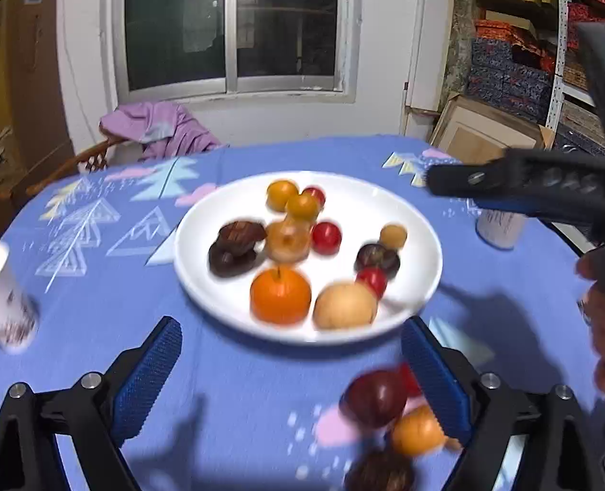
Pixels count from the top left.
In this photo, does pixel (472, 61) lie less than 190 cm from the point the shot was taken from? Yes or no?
Yes.

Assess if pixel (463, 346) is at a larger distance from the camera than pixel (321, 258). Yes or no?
No.

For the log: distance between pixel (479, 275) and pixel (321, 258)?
My estimate is 18.2 cm.

